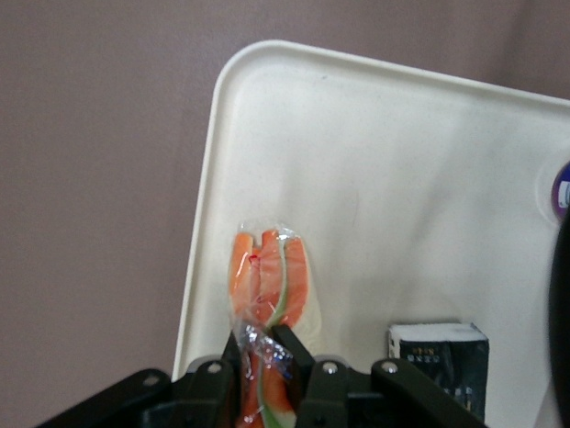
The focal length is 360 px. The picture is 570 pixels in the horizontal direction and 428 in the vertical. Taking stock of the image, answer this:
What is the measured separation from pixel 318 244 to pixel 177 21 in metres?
0.153

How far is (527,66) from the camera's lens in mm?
202

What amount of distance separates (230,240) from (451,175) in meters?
0.139

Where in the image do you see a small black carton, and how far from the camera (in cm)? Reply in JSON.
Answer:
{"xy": [440, 348], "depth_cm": 19.8}

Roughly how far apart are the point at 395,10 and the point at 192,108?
0.422ft

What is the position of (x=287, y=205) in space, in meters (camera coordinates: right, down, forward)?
(0.002, -0.005, 0.213)

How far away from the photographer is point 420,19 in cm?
19.8

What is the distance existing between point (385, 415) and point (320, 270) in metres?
0.129

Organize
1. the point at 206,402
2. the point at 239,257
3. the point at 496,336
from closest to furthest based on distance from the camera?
the point at 206,402, the point at 239,257, the point at 496,336

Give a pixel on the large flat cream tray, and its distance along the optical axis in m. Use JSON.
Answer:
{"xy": [378, 179], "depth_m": 0.211}

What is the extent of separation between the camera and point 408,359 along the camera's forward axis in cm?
19.9

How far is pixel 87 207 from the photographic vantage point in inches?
8.55

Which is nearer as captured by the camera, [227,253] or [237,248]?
[237,248]

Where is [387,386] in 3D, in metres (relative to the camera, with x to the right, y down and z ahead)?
(0.028, 0.047, 0.096)

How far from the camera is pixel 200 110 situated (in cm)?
20.8

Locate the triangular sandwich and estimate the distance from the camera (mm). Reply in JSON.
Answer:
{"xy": [267, 307], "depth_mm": 156}

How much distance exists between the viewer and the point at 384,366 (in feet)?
0.338

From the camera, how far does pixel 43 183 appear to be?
0.215 metres

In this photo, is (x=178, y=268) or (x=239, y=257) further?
(x=178, y=268)

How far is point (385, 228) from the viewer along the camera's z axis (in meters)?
0.215
